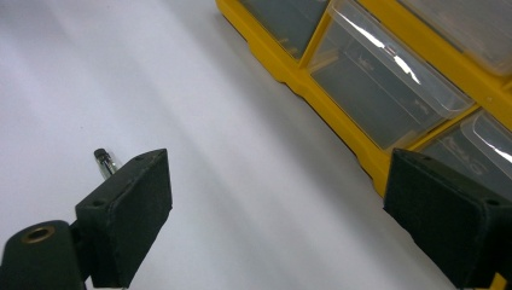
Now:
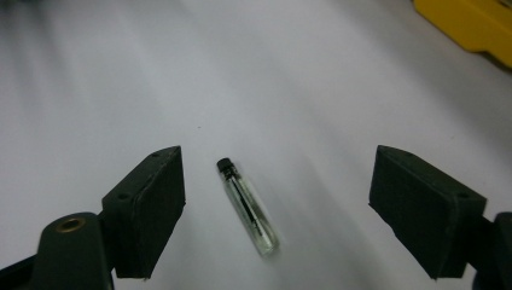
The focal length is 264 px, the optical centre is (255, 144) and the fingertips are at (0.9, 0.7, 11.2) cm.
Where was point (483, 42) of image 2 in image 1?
[282, 77]
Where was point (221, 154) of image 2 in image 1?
[98, 146]
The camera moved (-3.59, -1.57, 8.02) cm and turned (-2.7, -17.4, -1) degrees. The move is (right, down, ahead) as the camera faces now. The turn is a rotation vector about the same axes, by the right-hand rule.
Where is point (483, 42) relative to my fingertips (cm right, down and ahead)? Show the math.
In image 1: (282, 77)
Lens distortion: small
Corrected for the turn = (282, 77) rotated by (2.7, 17.4, 1) degrees = (371, 59)
Parallax in x = 371 - 483 = -112 px
Pixels from centre = 371 - 255 = 116 px
Depth = (focal length * move right - pixels from centre * move ahead) / parallax = (264 * (-3.59) - 116 * 8.02) / (-112) = (-947.76 - 930.32) / (-112) = -1878.08 / (-112) = 16.8 cm
Right of the camera ≈ 14.7 cm
Down from the camera ≈ -6.6 cm
From the fingertips = (right, down, depth) - fingertips = (14.7, -6.6, 16.8) - (0.9, 0.7, 11.2) = (13.8, -7.3, 5.6) cm
Would closing now pinch that exact spot? no
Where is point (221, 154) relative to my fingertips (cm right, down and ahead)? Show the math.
In image 1: (98, 146)
Lens distortion: small, but there's too little parallax to triangulate reliably
Depth ≈ 14.8 cm
Right of the camera = (x - centre x) * depth / focal length = (221 - 255) * 14.8 / 264 = -1.9 cm
Down from the camera = (y - centre y) * depth / focal length = (154 - 144) * 14.8 / 264 = 0.6 cm
From the fingertips = (right, down, depth) - fingertips = (-1.9, 0.6, 14.8) - (0.9, 0.7, 11.2) = (-2.8, -0.1, 3.6) cm
Would closing now pinch that exact spot? no
